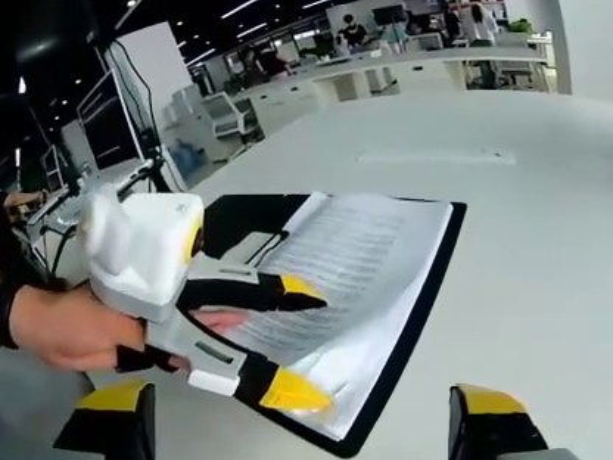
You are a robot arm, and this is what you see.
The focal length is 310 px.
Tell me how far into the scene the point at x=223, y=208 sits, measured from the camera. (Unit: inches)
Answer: 23.1 in
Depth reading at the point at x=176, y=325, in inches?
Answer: 7.1 in
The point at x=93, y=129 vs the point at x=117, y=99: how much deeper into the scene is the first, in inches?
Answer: 5.1 in
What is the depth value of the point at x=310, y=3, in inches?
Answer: 185.0 in
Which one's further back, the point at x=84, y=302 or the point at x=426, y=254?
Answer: The point at x=426, y=254
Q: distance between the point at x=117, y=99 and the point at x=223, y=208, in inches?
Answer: 14.2 in
